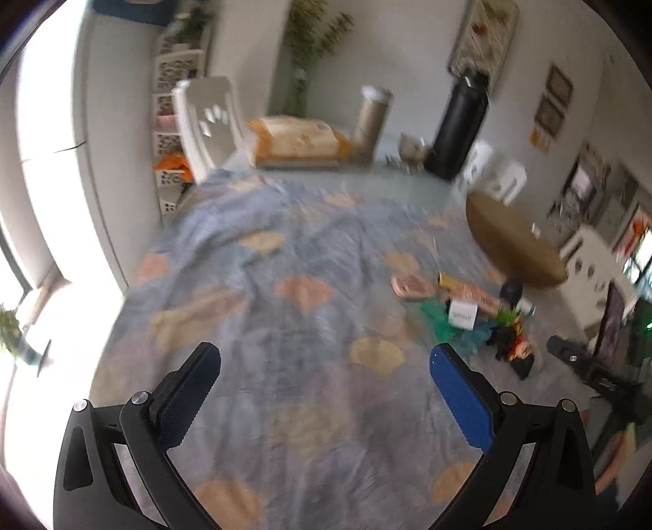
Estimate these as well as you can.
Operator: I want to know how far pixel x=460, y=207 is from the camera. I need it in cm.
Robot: about 54.1 cm
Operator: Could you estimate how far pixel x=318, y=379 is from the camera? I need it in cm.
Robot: about 17.8 cm
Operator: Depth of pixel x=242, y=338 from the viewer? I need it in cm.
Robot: about 18.9 cm
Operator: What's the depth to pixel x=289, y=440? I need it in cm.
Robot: about 14.1 cm
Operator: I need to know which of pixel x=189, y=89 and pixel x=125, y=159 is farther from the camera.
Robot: pixel x=125, y=159
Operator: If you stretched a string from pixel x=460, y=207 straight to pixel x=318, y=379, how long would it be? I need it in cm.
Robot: about 55.6 cm
